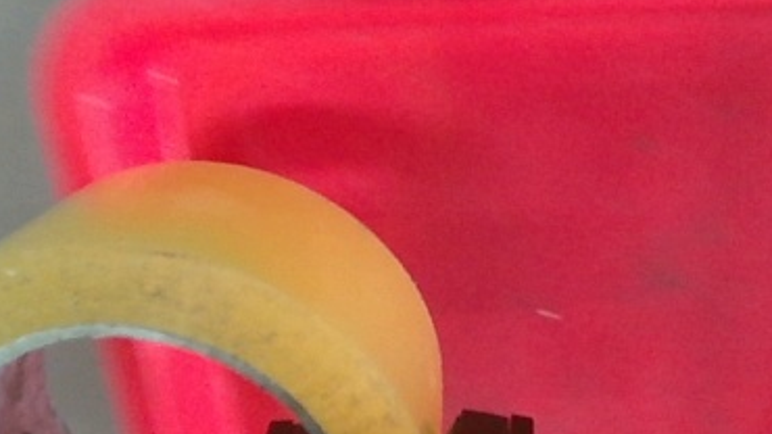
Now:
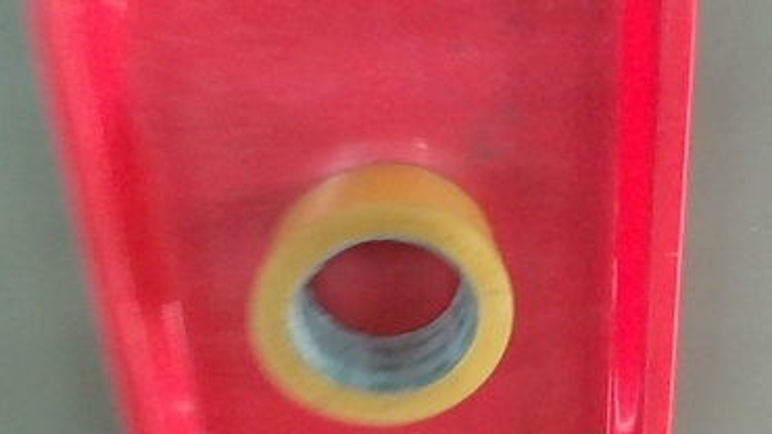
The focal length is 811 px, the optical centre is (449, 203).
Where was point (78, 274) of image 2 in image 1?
[112, 406]
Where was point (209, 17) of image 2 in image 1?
[287, 92]
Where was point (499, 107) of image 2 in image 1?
[691, 221]
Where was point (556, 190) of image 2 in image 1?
[758, 331]
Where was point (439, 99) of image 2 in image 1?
[606, 208]
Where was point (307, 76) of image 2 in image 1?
[422, 173]
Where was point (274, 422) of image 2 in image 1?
out of view
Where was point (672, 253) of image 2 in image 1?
out of view
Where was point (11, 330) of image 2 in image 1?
out of view
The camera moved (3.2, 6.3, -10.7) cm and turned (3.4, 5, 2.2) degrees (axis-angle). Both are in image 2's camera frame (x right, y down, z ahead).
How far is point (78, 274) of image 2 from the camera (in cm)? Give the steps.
Match in image 1: (112, 406)
Lens distortion: small
Corrected for the turn = (112, 406) rotated by (-3.4, -5, -2.2) degrees = (28, 483)
Shift in y = 483 − 274 = 209 px
Pixels from centre = 483 − 203 = 280 px
Depth = (focal length × move down − pixels from centre × move ahead) ÷ shift = (811 × 6.3 − 280 × (-10.7)) ÷ 209 = (5109.3 − (-2996)) ÷ 209 = 8105.3 ÷ 209 = 38.8 cm
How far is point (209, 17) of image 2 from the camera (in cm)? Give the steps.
Match in image 1: (287, 92)
Lens distortion: small
Corrected for the turn = (287, 92) rotated by (-3.4, -5, -2.2) degrees = (210, 147)
Shift in y = 147 − 17 = 130 px
Pixels from centre = 147 − 203 = -56 px
Depth = (focal length × move down − pixels from centre × move ahead) ÷ shift = (811 × 6.3 − (-56) × (-10.7)) ÷ 130 = (5109.3 − 599.2) ÷ 130 = 4510.1 ÷ 130 = 34.7 cm
